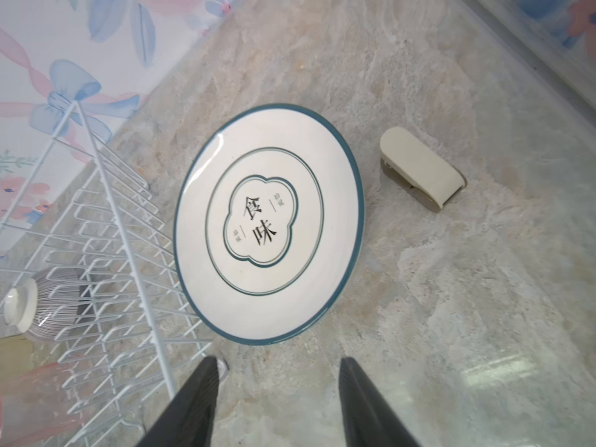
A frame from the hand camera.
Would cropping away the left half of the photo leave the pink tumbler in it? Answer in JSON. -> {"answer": "no"}
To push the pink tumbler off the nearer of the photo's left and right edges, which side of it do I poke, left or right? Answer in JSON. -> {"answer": "right"}
